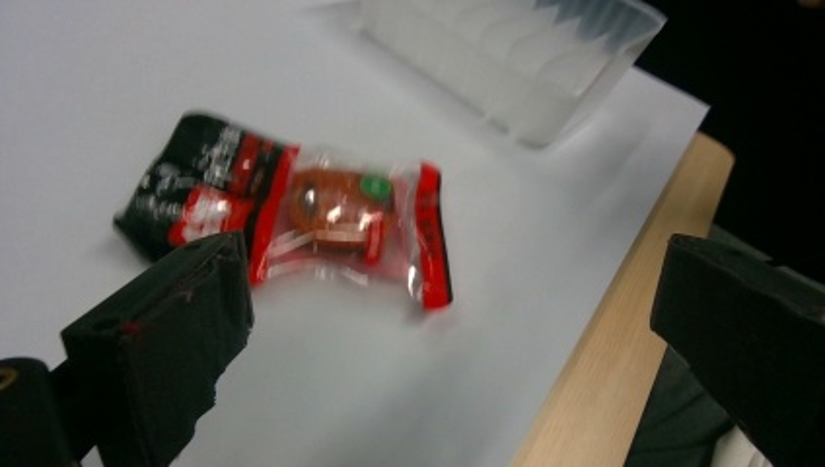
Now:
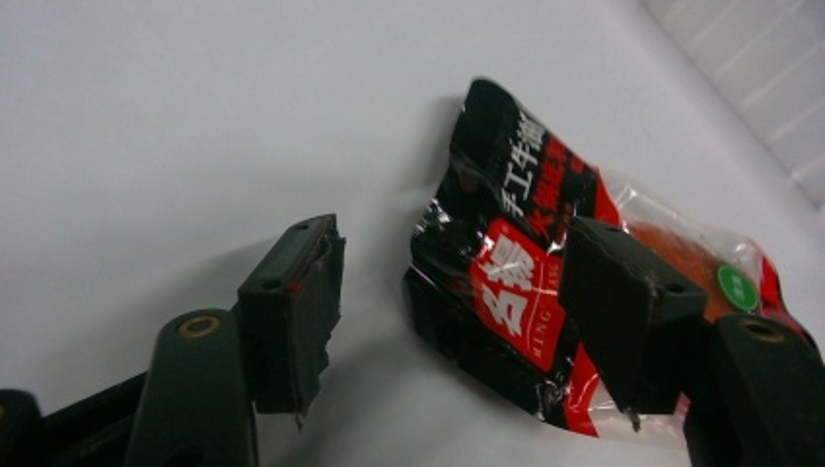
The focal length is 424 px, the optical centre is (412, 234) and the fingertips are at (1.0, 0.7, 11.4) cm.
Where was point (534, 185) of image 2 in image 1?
[232, 164]
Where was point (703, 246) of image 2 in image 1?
[359, 173]
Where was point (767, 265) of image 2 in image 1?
[425, 172]
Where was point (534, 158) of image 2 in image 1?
[231, 151]
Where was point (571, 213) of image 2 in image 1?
[262, 174]
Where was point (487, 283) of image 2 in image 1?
[191, 227]
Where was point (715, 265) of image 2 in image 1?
[359, 180]
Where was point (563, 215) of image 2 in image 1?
[255, 176]
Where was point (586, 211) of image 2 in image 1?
[268, 174]
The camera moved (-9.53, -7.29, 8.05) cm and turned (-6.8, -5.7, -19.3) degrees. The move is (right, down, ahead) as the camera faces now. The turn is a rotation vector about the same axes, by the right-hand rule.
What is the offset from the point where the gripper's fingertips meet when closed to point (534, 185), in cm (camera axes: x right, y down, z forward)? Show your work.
In image 1: (232, 164)
Lens distortion: small
Corrected for the turn = (232, 164) rotated by (6.8, 5.7, 19.3) degrees = (315, 66)
Disparity in x = 315 - 534 = -219 px
Pixels from centre = 315 - 412 = -97 px
Depth = (focal length * move right - pixels from centre * move ahead) / disparity = (424 * (-9.53) - (-97) * 8.05) / (-219) = (-4040.72 - (-780.85)) / (-219) = -3259.87 / (-219) = 14.9 cm
Right of the camera = (x - centre x) * depth / focal length = (534 - 412) * 14.9 / 424 = 4.3 cm
Down from the camera = (y - centre y) * depth / focal length = (185 - 234) * 14.9 / 424 = -1.7 cm
Offset = (right, down, depth) - fingertips = (4.3, -1.7, 14.9) - (1.0, 0.7, 11.4) = (3.3, -2.4, 3.5) cm
If I closed now, would that point be between the fingertips? no
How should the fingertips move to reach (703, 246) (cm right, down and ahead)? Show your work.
In image 1: (359, 173)
Lens distortion: small
Corrected for the turn = (359, 173) rotated by (6.8, 5.7, 19.3) degrees = (432, 114)
Disparity in x = 432 - 703 = -271 px
Pixels from centre = 432 - 412 = 20 px
Depth = (focal length * move right - pixels from centre * move ahead) / disparity = (424 * (-9.53) - 20 * 8.05) / (-271) = (-4040.72 - 161) / (-271) = -4201.72 / (-271) = 15.5 cm
Right of the camera = (x - centre x) * depth / focal length = (703 - 412) * 15.5 / 424 = 10.6 cm
Down from the camera = (y - centre y) * depth / focal length = (246 - 234) * 15.5 / 424 = 0.4 cm
Offset = (right, down, depth) - fingertips = (10.6, 0.4, 15.5) - (1.0, 0.7, 11.4) = (9.6, -0.3, 4.1) cm
If I closed now, would that point be between the fingertips? no
